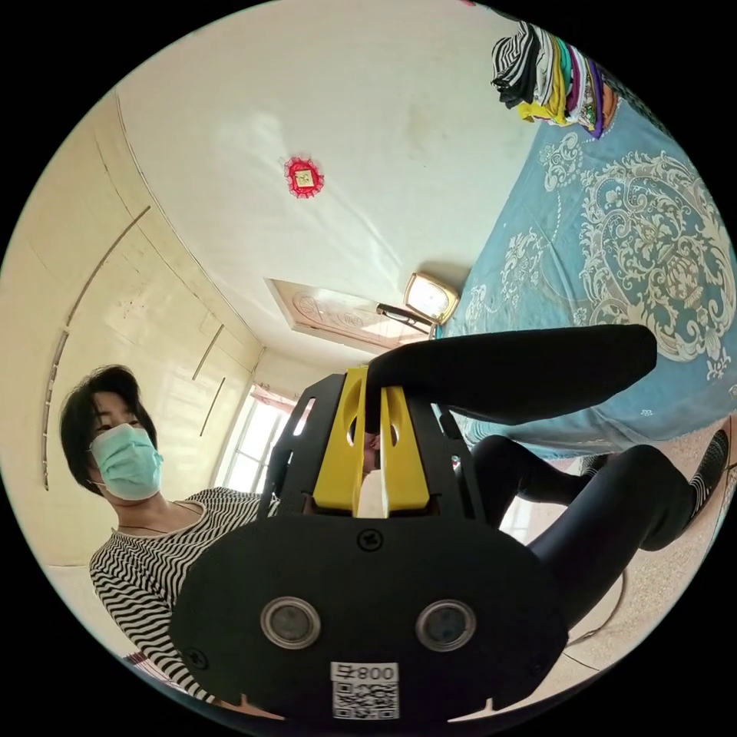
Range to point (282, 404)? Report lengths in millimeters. 4018 mm
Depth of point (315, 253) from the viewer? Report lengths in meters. 1.620 m
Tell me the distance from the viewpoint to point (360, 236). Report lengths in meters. 1.349 m
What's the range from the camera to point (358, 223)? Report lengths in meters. 1.245 m
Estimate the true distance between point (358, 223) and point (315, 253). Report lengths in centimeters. 54.3 cm
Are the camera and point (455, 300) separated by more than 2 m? no
